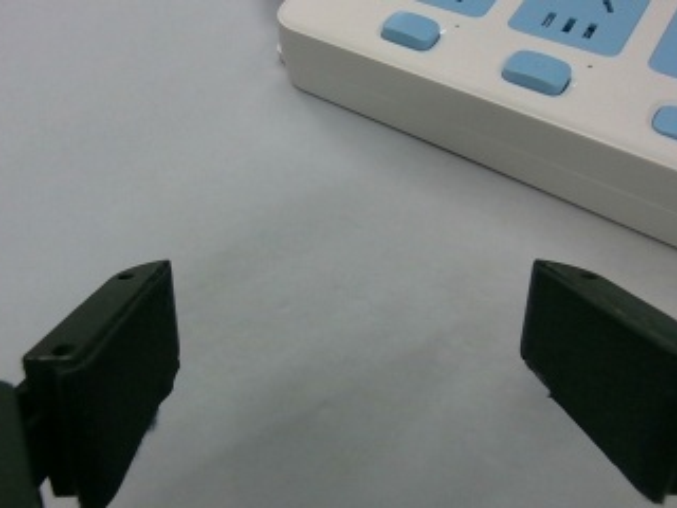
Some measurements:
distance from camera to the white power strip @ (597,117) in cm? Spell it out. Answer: Thirteen centimetres.
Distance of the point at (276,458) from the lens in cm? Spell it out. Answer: Twelve centimetres.
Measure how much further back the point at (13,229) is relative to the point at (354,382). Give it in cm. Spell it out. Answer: Three centimetres.
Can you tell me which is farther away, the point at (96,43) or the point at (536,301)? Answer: The point at (96,43).
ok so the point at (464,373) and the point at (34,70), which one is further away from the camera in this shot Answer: The point at (34,70).
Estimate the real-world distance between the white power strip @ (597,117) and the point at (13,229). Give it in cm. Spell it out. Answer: Nineteen centimetres.
